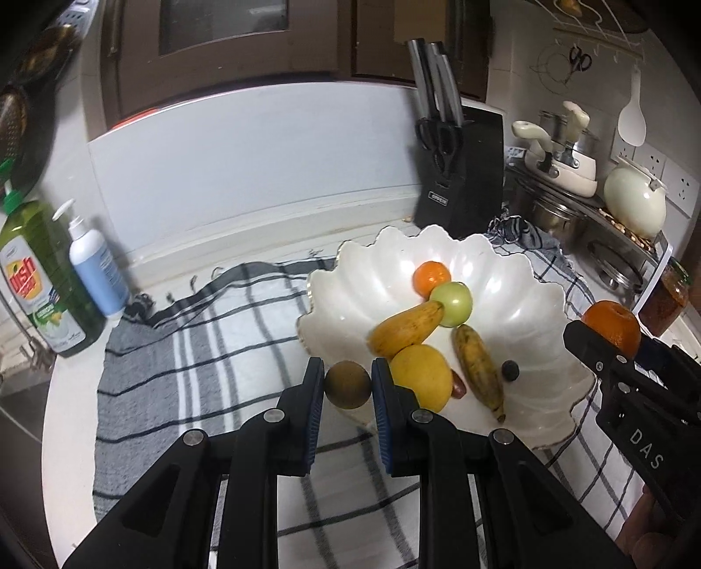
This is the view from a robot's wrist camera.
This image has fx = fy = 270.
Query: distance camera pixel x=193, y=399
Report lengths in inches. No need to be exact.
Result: 9
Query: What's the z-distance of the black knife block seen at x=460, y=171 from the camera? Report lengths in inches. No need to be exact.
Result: 14
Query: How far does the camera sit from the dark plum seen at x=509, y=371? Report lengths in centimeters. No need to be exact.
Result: 22
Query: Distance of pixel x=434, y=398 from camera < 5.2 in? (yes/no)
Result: no
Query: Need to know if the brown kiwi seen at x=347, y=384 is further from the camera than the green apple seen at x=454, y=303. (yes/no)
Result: no
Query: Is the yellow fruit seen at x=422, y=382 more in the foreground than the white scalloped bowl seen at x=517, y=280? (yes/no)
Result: yes
